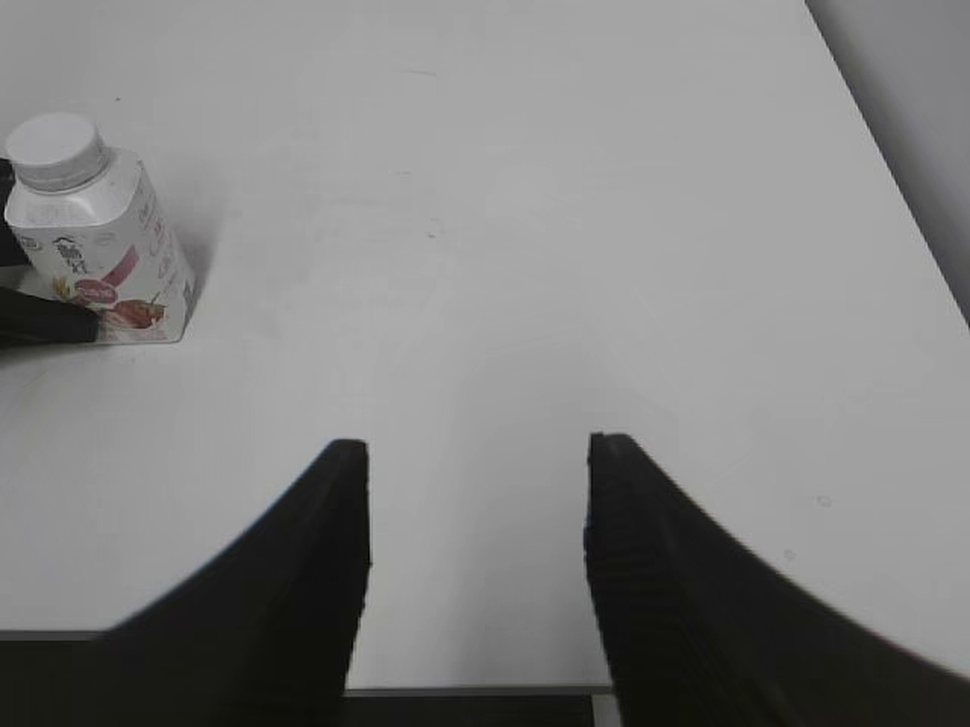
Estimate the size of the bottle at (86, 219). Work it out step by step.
Real span ≈ 12.4 cm
Endpoints: (39, 116), (144, 343)
Apparent span = √((144 - 39)² + (343 - 116)²) = 250 px
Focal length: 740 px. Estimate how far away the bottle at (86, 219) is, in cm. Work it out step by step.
Depth = focal length × real span / apparent span = 740 × 12.4 / 250 = 36.7 cm
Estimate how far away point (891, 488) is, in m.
0.37
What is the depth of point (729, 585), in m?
0.08
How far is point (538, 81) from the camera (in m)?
0.57
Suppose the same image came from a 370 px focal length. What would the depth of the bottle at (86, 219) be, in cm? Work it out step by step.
Depth = focal length × real span / apparent span = 370 × 12.4 / 250 = 18.4 cm
